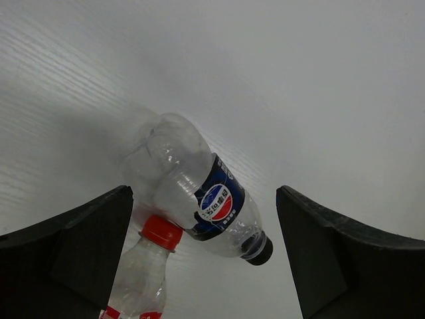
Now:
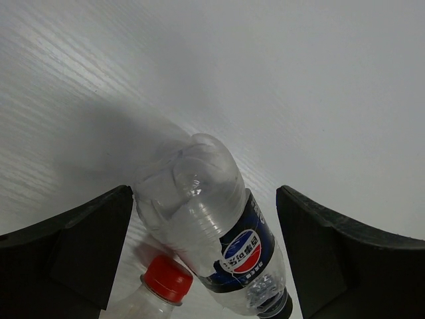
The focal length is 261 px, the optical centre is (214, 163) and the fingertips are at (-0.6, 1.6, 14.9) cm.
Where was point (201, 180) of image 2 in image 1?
[172, 151]
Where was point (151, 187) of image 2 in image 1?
[132, 161]
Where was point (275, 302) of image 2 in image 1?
[254, 244]
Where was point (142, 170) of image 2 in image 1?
[122, 149]
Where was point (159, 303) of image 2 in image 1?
[156, 251]
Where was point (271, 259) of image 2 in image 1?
[243, 207]
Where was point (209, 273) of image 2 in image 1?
[192, 225]
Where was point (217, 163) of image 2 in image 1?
[183, 134]
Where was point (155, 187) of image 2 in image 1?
[135, 161]
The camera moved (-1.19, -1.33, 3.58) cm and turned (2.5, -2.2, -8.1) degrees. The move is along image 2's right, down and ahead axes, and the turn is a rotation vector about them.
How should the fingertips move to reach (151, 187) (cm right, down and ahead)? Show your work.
Match in image 1: (132, 161)
Lens distortion: small
Without the rotation = (132, 161) rotated by (-2.5, 2.2, 8.1) degrees = (143, 162)
Disparity in y = 162 - 187 = -25 px
Pixels from centre = 162 - 163 = -1 px
Depth = (focal length × move down - pixels from centre × move ahead) / disparity = (261 × (-1.33) - (-1) × 3.58) / (-25) = (-347.13 - (-3.58)) / (-25) = -343.55 / (-25) = 13.7 cm
Right of the camera = (x - centre x) × depth / focal length = (151 - 214) × 13.7 / 261 = -3.3 cm
Down from the camera = (y - centre y) × depth / focal length = (187 - 163) × 13.7 / 261 = 1.3 cm
Offset = (right, down, depth) - fingertips = (-3.3, 1.3, 13.7) - (-0.6, 1.6, 14.9) = (-2.7, -0.3, -1.2) cm
Between the fingers? maybe
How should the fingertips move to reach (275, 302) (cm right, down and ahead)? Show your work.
Match in image 1: (254, 244)
Lens distortion: small
Without the rotation = (254, 244) rotated by (-2.5, 2.2, 8.1) degrees = (252, 263)
Disparity in y = 263 - 302 = -39 px
Pixels from centre = 263 - 163 = 100 px
Depth = (focal length × move down - pixels from centre × move ahead) / disparity = (261 × (-1.33) - 100 × 3.58) / (-39) = (-347.13 - 358) / (-39) = -705.13 / (-39) = 18.1 cm
Right of the camera ≈ 4.3 cm
Down from the camera ≈ 9.8 cm
Offset = (right, down, depth) - fingertips = (4.3, 9.8, 18.1) - (-0.6, 1.6, 14.9) = (4.9, 8.2, 3.2) cm
Between the fingers? no
